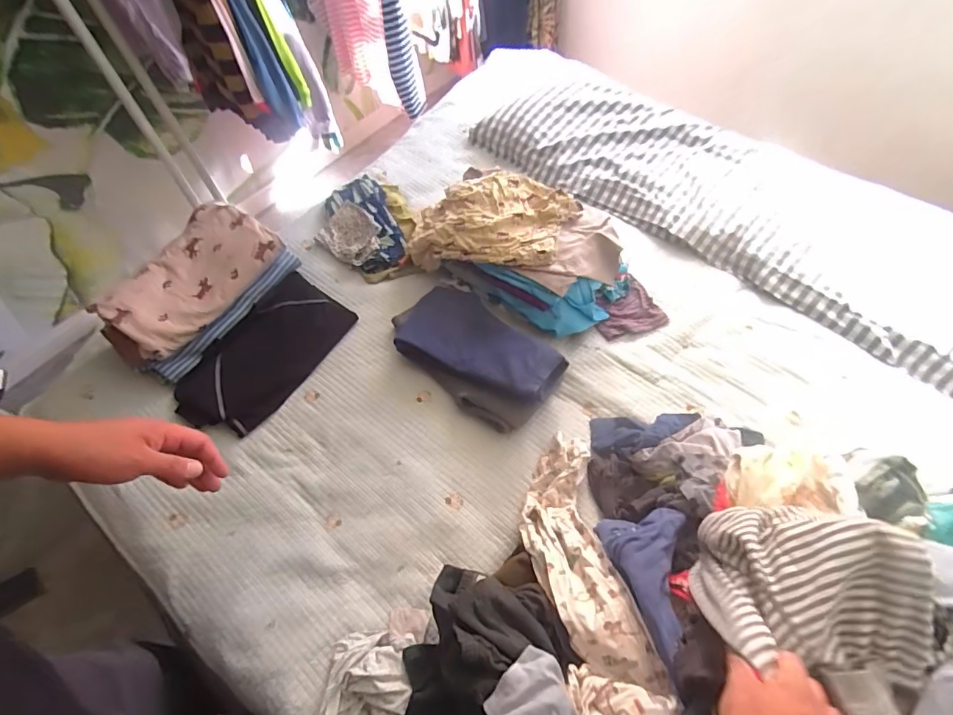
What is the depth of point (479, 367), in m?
0.982
